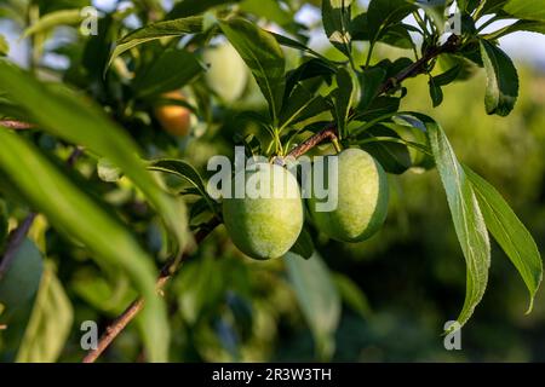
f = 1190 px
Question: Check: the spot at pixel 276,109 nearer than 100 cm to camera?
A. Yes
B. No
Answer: A. Yes

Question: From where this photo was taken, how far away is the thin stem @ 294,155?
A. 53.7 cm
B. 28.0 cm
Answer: A. 53.7 cm

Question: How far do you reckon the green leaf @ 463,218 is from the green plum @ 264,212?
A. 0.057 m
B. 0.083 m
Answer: B. 0.083 m

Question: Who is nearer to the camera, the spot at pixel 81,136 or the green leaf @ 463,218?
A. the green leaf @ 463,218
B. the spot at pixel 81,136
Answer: B. the spot at pixel 81,136

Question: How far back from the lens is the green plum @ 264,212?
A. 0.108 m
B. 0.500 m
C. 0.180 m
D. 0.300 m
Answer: B. 0.500 m

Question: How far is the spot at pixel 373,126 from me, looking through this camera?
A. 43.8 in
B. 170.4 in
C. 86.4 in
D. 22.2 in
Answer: D. 22.2 in

